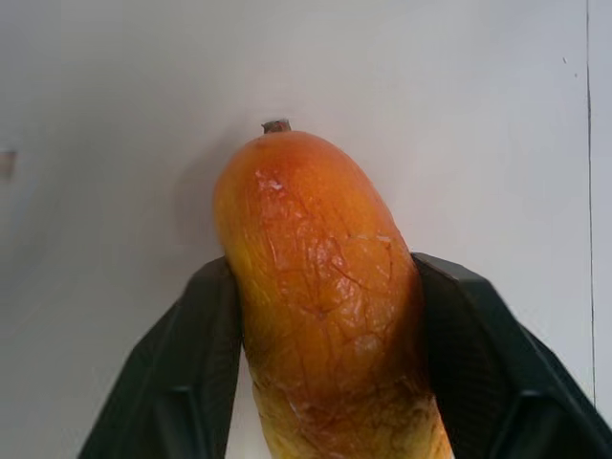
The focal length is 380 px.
<question>Give a pixel on a mango, and its distance along the optical axis in inches.</question>
<answer>[320, 287], 3 in</answer>
<question>Give me the depth of the spot at [438, 443]. [inches] No need to be exact. Reply in plain English.</question>
<answer>3 in.</answer>
<question>I'm checking: the spot at [242, 170] further than 2 in from the camera? (Y/N)</question>
<answer>Y.</answer>
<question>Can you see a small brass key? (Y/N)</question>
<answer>N.</answer>
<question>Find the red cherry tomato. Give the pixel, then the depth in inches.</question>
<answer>This photo doesn't show any red cherry tomato.</answer>
